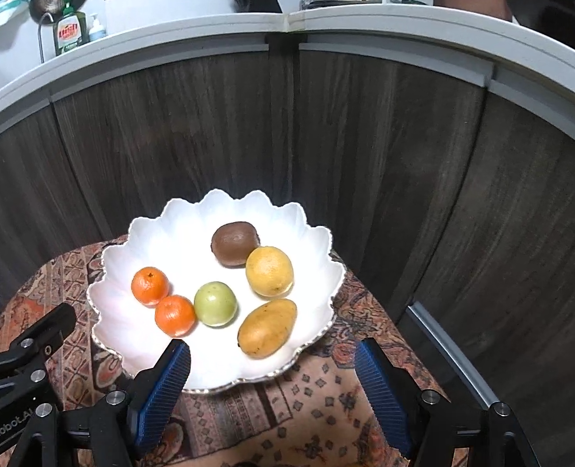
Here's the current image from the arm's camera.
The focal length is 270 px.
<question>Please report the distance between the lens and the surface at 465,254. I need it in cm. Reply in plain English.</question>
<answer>Relative to the camera, the surface at 465,254 sits at a depth of 27.3 cm.</answer>
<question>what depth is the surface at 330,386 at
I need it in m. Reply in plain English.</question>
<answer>Along the camera's viewing axis, the surface at 330,386 is 0.234 m out.</answer>
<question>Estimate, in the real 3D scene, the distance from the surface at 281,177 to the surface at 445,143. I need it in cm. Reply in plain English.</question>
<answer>The distance of the surface at 281,177 from the surface at 445,143 is about 41.2 cm.</answer>
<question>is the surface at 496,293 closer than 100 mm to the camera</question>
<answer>Nope.</answer>
